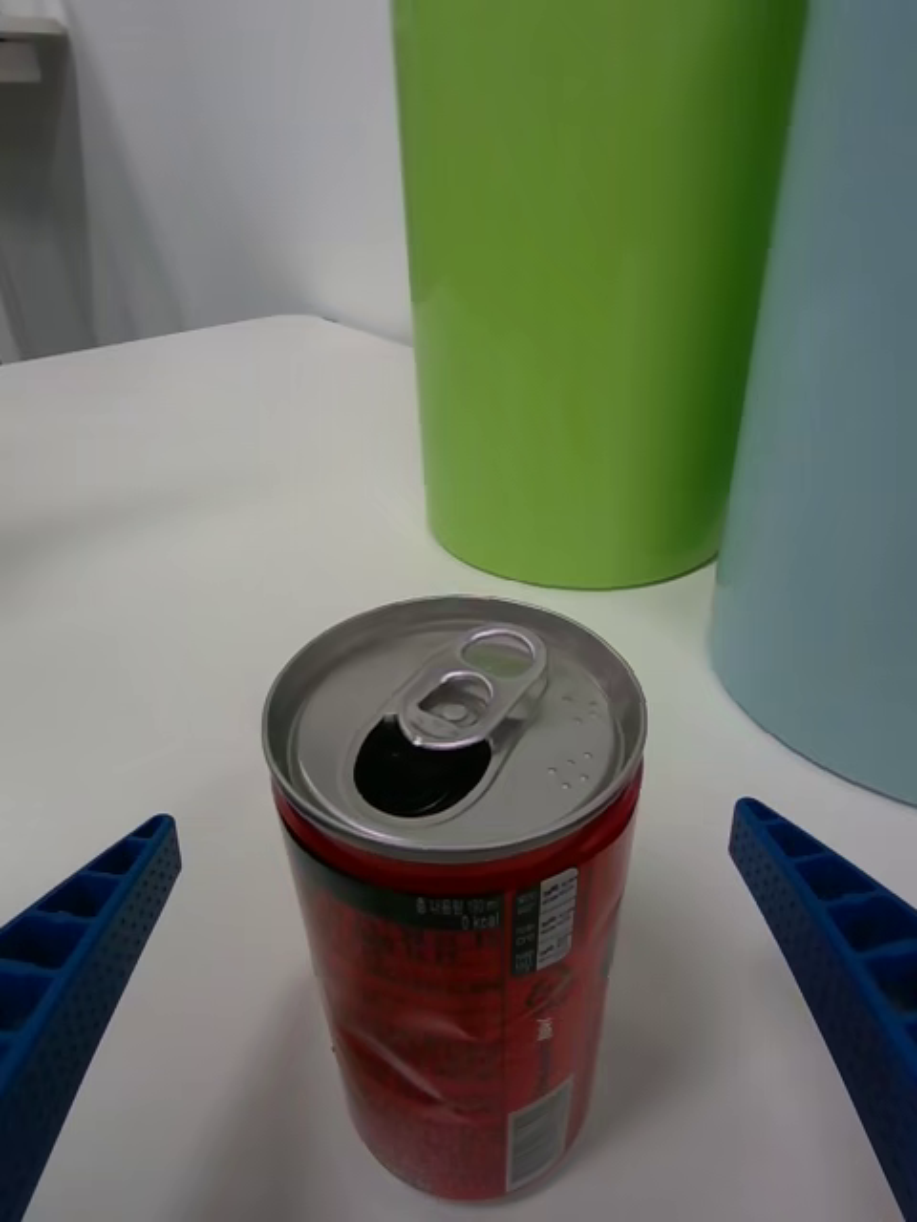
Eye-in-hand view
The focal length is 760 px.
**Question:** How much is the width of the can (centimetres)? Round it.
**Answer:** 5 cm

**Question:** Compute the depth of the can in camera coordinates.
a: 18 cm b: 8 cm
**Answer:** b

